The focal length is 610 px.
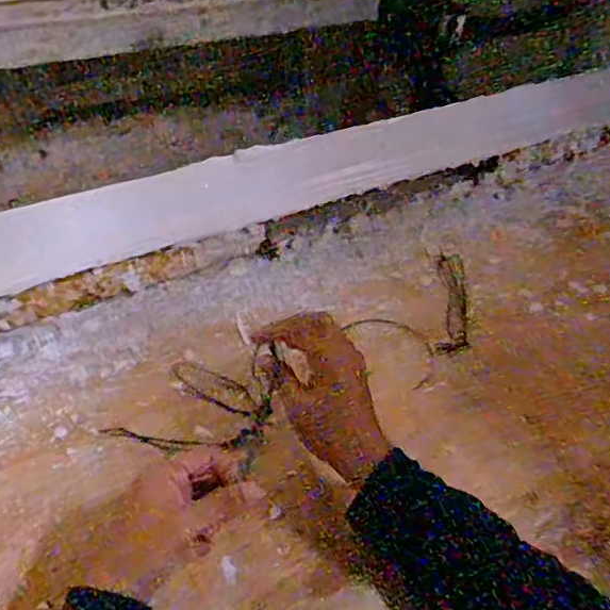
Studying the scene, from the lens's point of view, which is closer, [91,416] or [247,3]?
[91,416]

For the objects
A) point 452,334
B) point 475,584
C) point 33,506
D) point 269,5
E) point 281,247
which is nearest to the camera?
point 475,584

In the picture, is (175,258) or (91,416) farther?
(175,258)

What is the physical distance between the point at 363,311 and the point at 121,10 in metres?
1.00

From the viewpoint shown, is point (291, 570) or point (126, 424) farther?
point (126, 424)

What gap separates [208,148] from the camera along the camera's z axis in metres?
1.35

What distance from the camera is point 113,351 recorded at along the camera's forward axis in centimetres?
58.8

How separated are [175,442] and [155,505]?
2.27 inches

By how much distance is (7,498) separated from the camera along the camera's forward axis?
47.6 cm

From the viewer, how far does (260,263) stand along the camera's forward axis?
69.2 centimetres

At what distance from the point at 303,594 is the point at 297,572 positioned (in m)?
0.01

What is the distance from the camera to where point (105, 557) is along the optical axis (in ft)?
1.45

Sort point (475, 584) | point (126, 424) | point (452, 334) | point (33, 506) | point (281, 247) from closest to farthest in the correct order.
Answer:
point (475, 584), point (33, 506), point (126, 424), point (452, 334), point (281, 247)

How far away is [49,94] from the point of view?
1.36 meters

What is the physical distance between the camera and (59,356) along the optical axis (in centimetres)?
57.9

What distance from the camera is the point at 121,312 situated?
0.63 meters

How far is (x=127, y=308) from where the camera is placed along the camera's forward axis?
632mm

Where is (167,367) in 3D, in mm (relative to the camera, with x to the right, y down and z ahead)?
(-128, 58, 571)

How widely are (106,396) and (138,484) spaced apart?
0.329 feet

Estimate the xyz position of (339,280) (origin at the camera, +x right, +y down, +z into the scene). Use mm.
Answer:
(39, -28, 691)

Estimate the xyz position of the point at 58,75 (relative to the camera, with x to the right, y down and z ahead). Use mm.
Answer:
(-550, -512, 1345)

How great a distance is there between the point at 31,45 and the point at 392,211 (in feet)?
3.21

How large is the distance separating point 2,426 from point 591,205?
2.357 ft
